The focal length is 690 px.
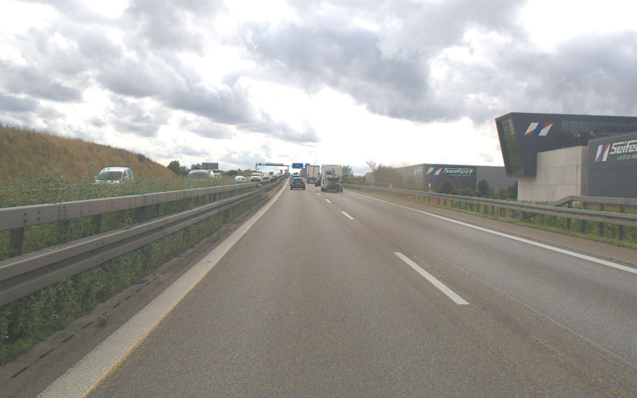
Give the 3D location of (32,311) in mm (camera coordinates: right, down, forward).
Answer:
(-2532, 946, 6138)

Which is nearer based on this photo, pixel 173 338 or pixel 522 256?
pixel 173 338

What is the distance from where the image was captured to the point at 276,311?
797 cm

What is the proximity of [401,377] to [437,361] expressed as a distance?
59 centimetres

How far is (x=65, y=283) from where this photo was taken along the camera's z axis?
7020 millimetres

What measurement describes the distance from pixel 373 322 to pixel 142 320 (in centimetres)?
247

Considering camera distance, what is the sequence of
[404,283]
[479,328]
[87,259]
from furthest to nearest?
[404,283] → [87,259] → [479,328]

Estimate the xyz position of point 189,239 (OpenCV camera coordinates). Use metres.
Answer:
(-2.79, 0.84, 14.90)

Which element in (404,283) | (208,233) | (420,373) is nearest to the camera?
(420,373)

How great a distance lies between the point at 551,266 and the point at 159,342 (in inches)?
325

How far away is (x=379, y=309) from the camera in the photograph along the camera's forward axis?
8.16m

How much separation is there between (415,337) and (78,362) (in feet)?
10.2

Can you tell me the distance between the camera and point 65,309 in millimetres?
7034

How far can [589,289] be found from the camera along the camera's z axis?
32.6 feet

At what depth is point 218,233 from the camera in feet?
62.5

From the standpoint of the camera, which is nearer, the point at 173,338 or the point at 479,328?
the point at 173,338

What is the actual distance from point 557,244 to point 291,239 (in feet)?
21.6

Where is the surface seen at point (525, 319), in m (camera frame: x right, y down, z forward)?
(2.29, 1.27, 7.65)

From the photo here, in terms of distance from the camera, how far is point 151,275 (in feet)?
35.2

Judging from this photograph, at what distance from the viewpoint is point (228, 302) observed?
27.6 feet

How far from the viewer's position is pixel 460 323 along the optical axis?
7417 millimetres

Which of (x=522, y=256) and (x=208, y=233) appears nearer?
(x=522, y=256)

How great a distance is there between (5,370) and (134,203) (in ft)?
17.2
